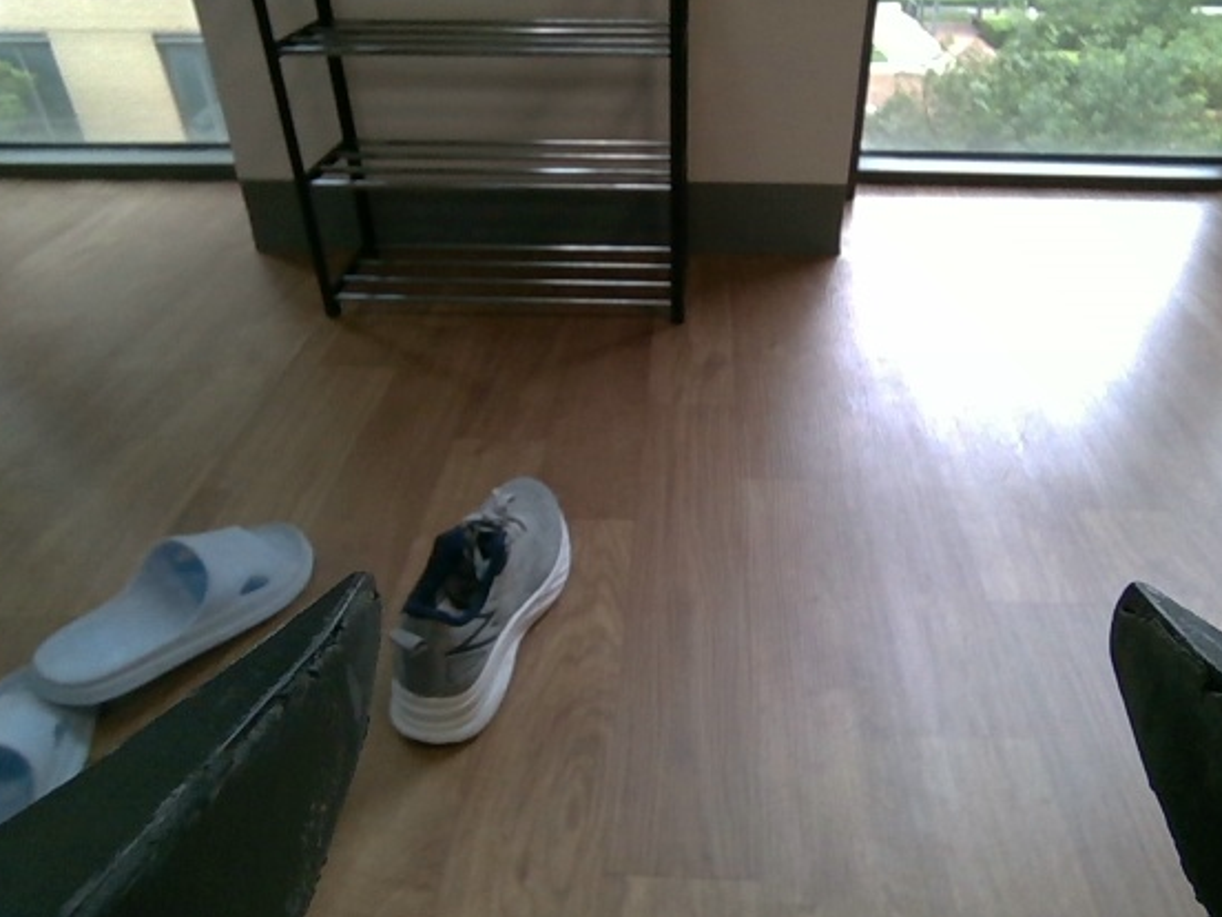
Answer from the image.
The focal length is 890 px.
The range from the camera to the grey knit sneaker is 63.1 cm.
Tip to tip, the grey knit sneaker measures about 22.1 cm.
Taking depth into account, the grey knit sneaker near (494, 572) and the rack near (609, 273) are 73.9 cm apart.
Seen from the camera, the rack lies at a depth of 129.9 cm.
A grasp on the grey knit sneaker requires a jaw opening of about 8.5 cm.
